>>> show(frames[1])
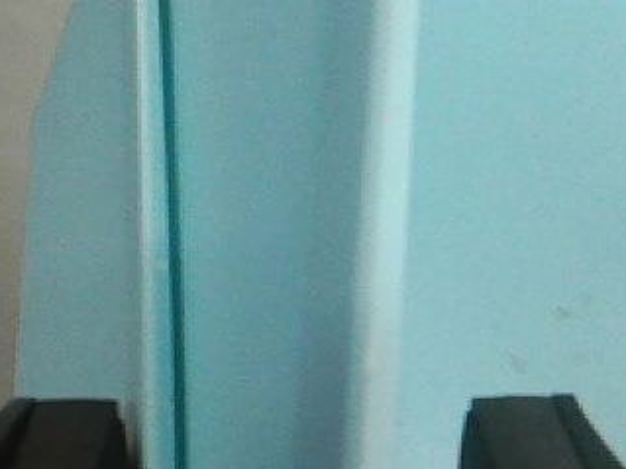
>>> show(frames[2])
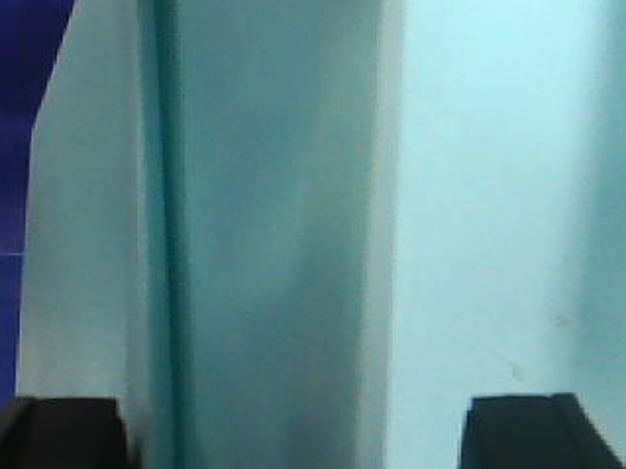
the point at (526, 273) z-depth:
21cm
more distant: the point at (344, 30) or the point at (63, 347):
the point at (63, 347)
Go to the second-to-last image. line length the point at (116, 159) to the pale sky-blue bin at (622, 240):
13cm
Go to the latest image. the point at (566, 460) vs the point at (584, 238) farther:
the point at (584, 238)
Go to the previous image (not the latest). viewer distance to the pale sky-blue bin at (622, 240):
23cm
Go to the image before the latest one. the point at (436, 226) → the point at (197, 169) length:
9cm
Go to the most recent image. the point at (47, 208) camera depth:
21cm
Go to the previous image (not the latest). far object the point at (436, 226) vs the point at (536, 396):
the point at (436, 226)
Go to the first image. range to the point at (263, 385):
10cm
